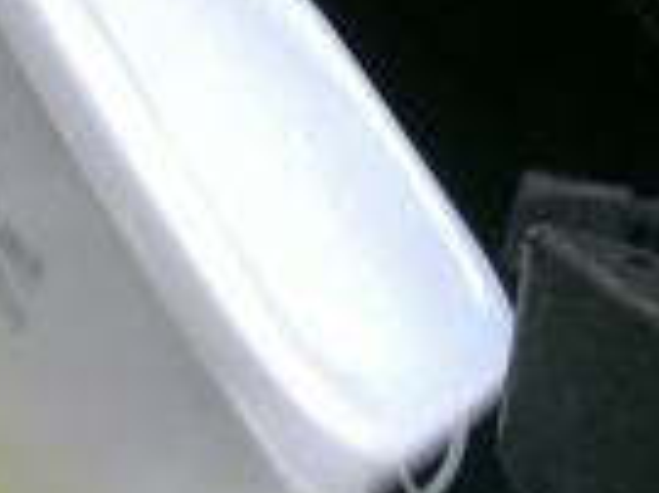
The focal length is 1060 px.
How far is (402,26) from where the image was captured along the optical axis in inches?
46.78

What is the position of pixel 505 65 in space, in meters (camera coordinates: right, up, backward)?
(0.175, 0.186, -1.165)

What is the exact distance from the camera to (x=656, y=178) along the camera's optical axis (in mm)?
1139

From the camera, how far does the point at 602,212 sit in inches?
11.53

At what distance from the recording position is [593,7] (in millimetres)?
1138

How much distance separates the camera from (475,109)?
3.868 feet

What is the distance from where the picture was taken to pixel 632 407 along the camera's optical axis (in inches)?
3.83

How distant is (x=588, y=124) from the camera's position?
45.42 inches

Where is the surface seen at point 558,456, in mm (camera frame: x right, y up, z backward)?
(22, -21, -108)

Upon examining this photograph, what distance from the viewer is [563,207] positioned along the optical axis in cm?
28.8

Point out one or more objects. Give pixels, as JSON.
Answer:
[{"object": "white container", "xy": [139, 202]}]
